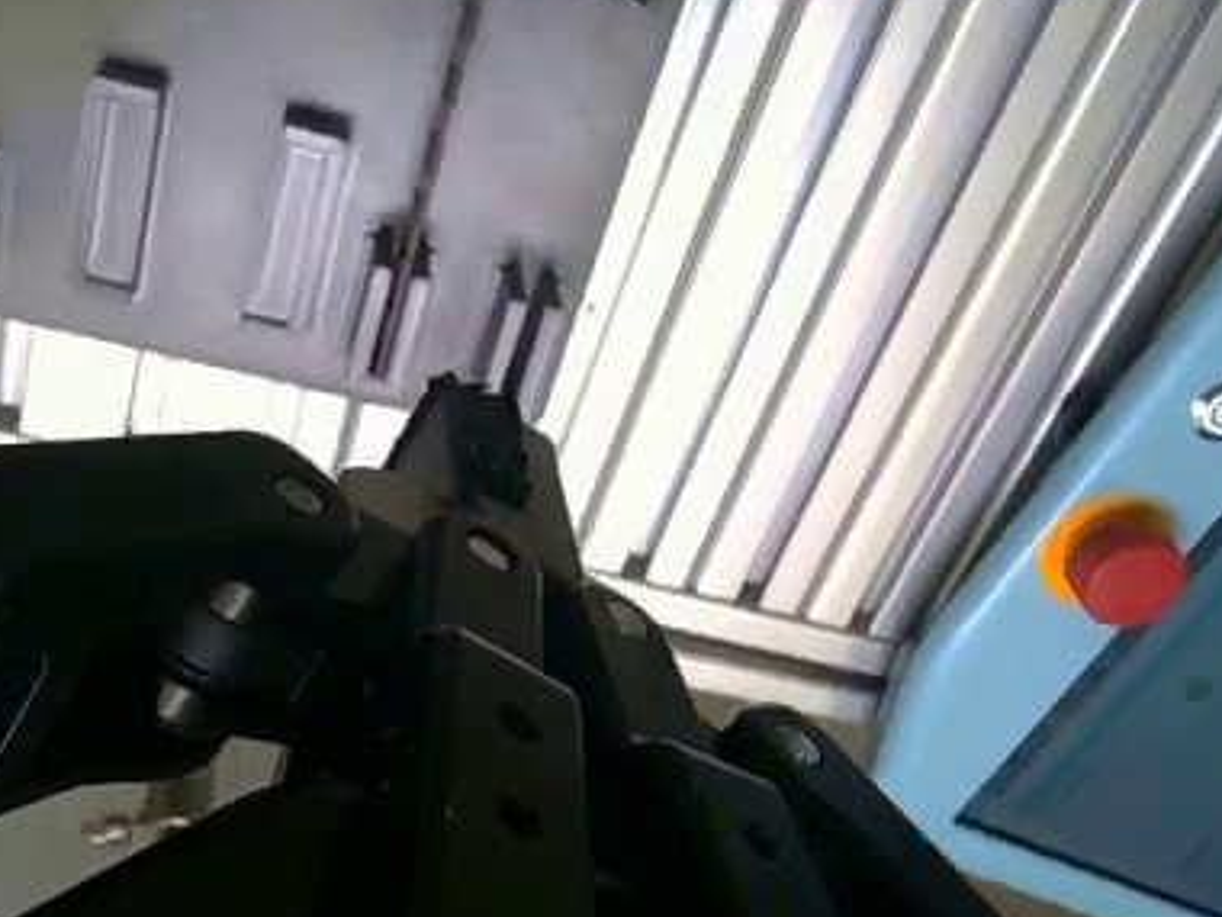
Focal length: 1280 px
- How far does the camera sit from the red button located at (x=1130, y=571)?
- 34.8 cm.
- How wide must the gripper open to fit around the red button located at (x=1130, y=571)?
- 2.8 cm.
